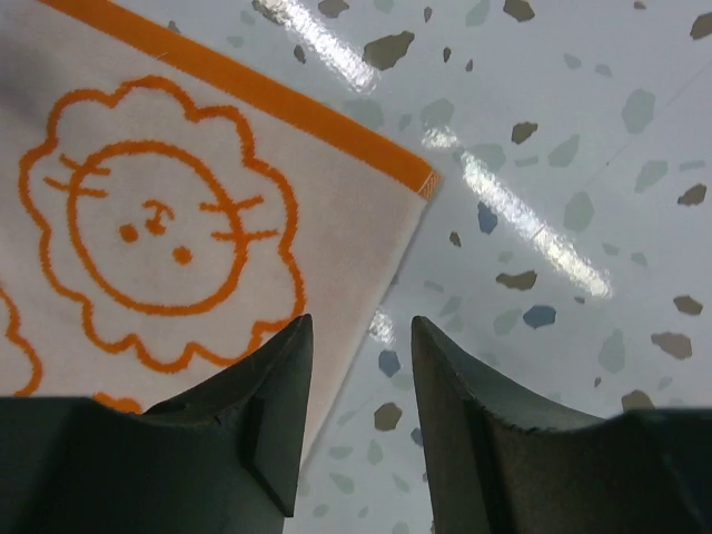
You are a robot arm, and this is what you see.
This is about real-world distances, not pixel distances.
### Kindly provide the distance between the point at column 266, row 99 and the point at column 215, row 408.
~181 mm

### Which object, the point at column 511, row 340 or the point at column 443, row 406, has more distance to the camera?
the point at column 511, row 340

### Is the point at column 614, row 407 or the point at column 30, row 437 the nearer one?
the point at column 30, row 437

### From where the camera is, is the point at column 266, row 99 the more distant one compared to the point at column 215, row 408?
yes

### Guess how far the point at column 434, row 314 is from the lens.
~228 mm

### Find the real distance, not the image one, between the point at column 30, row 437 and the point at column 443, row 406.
~73 mm

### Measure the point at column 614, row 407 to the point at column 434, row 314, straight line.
~105 mm

